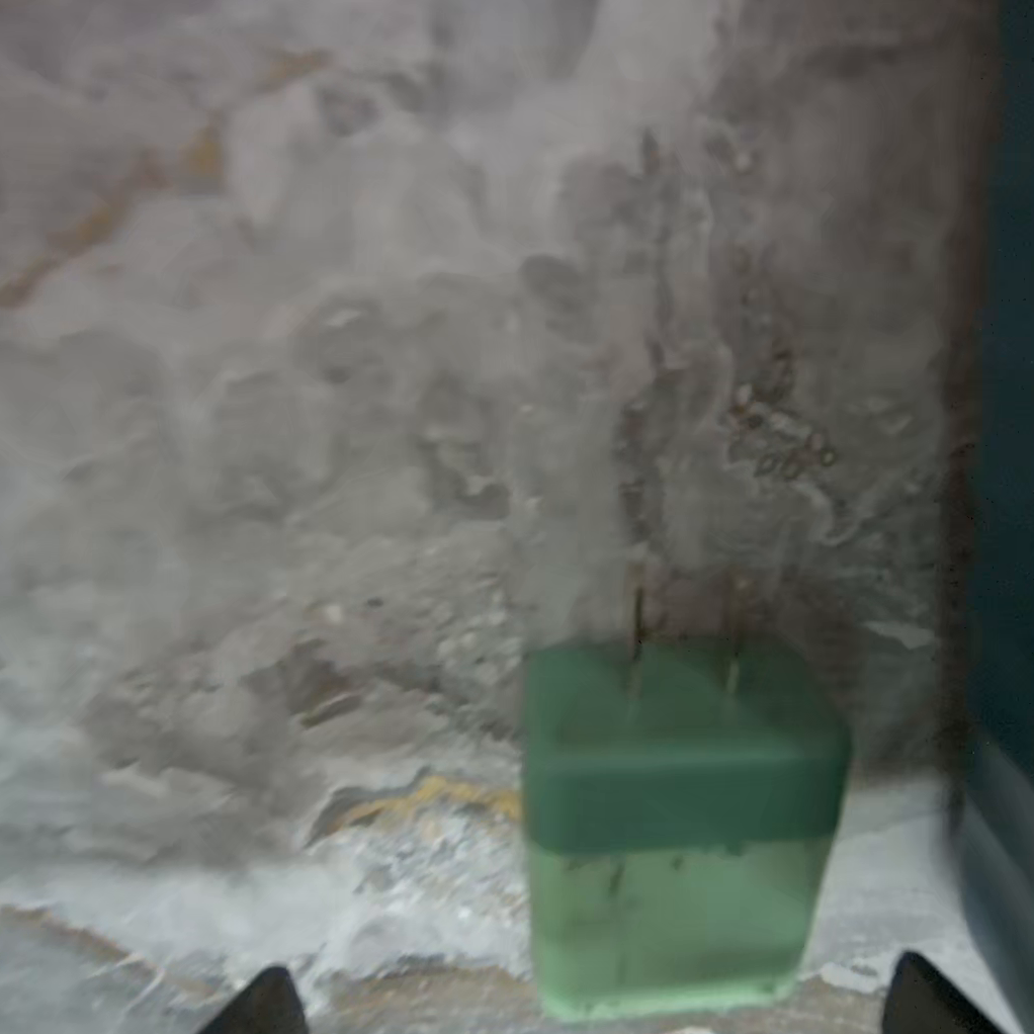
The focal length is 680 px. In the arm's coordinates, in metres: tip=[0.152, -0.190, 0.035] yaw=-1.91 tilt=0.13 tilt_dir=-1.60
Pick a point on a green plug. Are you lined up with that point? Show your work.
Green plug: at (674, 822)
Spot straight below the gripper: (596, 981)
Offset right in the picture ≈ 0.010 m
Offset up in the picture ≈ 0.029 m
Picture right, in the arm's axes = (cos(yaw), sin(yaw)) = (cos(-1.91), sin(-1.91)) = (-0.333, -0.943)
Picture up, in the arm's axes = (-sin(yaw), cos(yaw)) = (0.943, -0.333)
Move = offset right * picture right + offset up * picture up = 0.010 * (-0.333, -0.943) + 0.029 * (0.943, -0.333) = (0.024, -0.019) m
Target = tip + move = (0.152, -0.190) + (0.024, -0.019) = (0.176, -0.209) m
Distance to move = sqrt(0.024^2 + (-0.019)^2) = 0.031 m
Lined up (within 0.02 m)? 0.031 >= 0.02, so no
